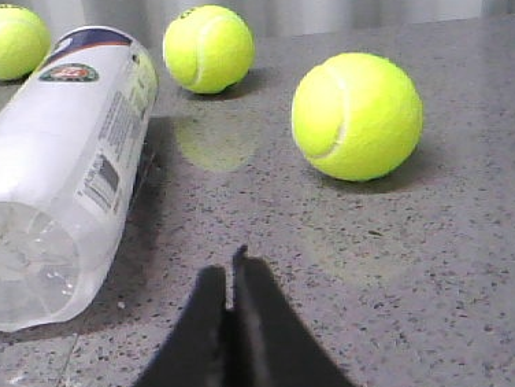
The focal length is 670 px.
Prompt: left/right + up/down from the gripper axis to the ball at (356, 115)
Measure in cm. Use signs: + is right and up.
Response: (+6.1, -3.8)

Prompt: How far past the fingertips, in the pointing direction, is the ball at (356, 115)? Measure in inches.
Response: 8.2

